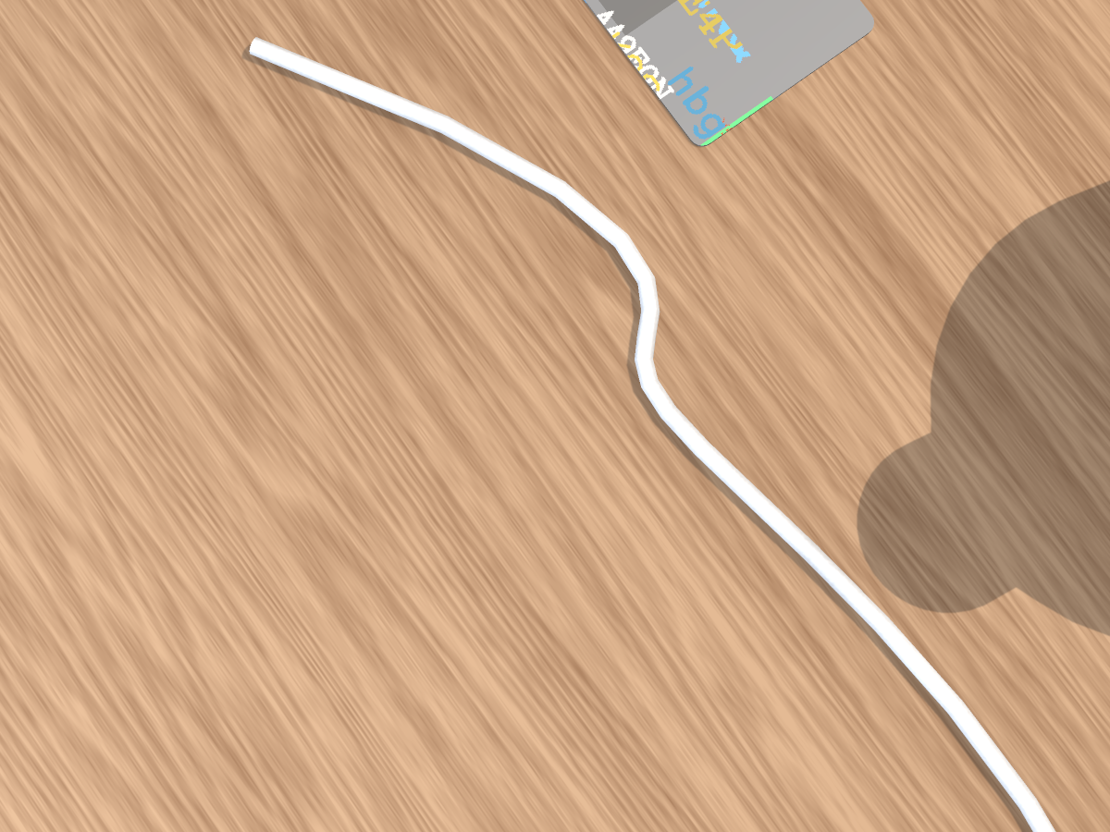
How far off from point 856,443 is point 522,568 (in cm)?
8.2

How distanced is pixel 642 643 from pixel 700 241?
0.095 metres

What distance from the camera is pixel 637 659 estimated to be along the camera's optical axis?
1.240 feet

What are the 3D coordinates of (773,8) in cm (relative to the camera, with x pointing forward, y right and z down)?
(40.1, 5.3, -9.8)

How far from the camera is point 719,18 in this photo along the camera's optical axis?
0.401 metres

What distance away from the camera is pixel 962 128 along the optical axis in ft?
1.305

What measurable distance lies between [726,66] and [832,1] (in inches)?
1.20

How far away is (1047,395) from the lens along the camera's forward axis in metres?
0.388

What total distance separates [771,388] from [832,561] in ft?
0.139

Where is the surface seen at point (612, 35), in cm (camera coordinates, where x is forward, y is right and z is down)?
(40.0, 1.4, -9.1)

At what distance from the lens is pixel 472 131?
0.393m

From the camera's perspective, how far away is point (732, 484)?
380mm

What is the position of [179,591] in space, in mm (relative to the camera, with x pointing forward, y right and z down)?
(380, -86, 40)

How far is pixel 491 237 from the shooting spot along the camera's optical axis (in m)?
0.393

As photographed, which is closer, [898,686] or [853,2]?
[898,686]

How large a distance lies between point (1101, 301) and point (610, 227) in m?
0.117

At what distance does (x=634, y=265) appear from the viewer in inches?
15.27

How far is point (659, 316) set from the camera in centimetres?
38.8

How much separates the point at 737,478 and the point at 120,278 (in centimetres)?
15.1
